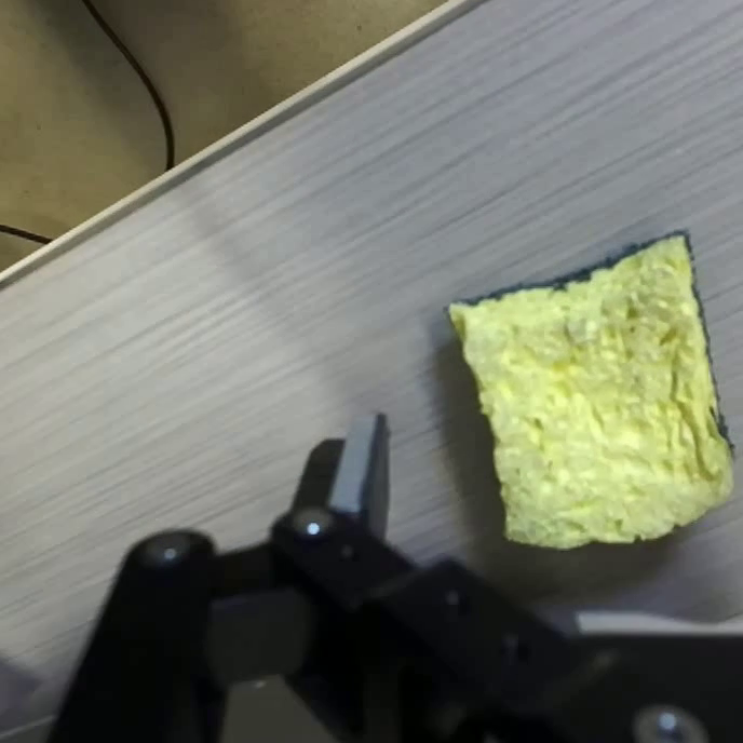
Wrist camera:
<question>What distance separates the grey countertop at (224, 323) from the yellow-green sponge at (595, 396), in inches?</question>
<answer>Roughly 3.4in.</answer>
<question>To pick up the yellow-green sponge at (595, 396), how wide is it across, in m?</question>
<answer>Maybe 0.048m.</answer>
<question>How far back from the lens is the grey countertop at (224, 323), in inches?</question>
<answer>It's 7.2in away.</answer>
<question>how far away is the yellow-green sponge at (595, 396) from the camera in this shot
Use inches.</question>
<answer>About 6.8in.</answer>
